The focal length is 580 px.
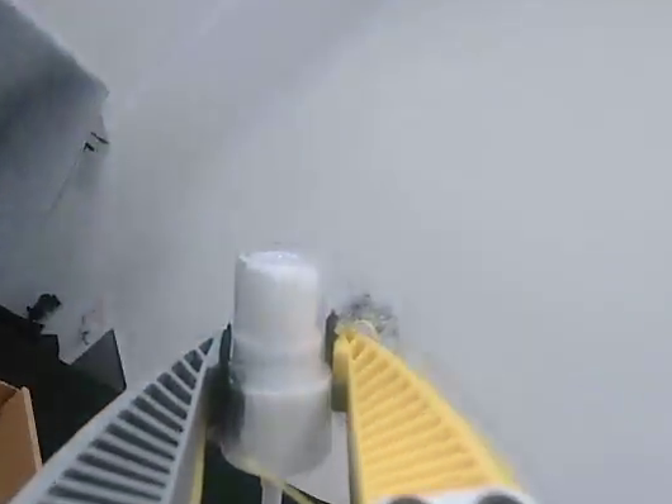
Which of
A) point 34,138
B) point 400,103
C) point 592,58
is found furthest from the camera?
point 400,103

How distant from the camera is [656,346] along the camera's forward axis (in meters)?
0.724

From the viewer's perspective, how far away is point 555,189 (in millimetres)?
840

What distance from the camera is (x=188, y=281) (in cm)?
125.3

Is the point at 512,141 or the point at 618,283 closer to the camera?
the point at 618,283

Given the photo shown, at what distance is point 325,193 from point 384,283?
229mm

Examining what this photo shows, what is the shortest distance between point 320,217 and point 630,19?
0.573 m

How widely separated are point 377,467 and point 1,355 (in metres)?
0.479

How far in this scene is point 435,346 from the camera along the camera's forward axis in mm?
886

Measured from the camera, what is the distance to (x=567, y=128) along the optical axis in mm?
852

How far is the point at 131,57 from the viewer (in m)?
1.317

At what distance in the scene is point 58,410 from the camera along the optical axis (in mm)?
473

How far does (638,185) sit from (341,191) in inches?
18.93

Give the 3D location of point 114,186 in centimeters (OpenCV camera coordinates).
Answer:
(-59.8, -17.7, 152.7)

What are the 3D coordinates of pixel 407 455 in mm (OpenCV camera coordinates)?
(11, 32, 91)

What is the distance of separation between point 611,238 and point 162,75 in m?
1.093

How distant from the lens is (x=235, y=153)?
4.171 feet

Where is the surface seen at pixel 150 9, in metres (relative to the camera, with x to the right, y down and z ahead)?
(-0.416, -0.545, 1.268)

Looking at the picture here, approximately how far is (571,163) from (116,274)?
1.085 meters

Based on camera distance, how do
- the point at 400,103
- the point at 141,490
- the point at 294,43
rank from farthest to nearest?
the point at 294,43
the point at 400,103
the point at 141,490

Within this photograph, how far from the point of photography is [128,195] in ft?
4.855

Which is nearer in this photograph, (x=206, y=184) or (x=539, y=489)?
(x=539, y=489)
